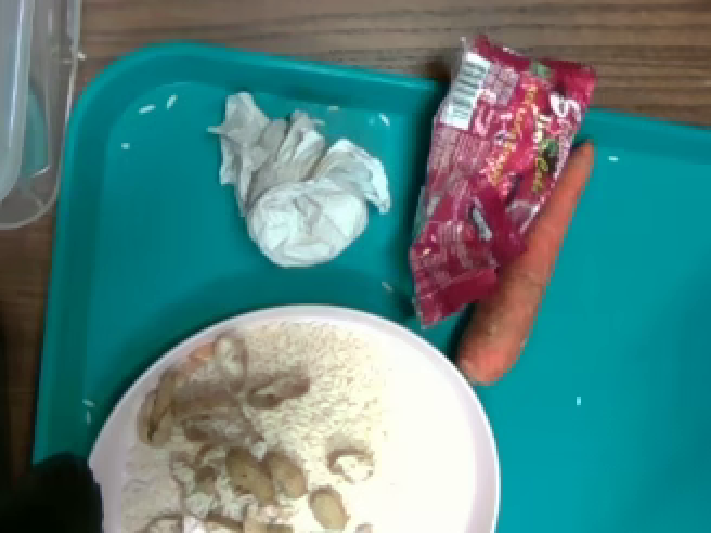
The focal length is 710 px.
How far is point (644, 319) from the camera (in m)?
0.378
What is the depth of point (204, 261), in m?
0.316
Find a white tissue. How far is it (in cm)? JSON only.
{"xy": [306, 185], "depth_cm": 29.7}
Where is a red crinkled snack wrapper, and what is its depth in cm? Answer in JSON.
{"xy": [512, 109], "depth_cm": 31.7}
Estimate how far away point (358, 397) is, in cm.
32.8
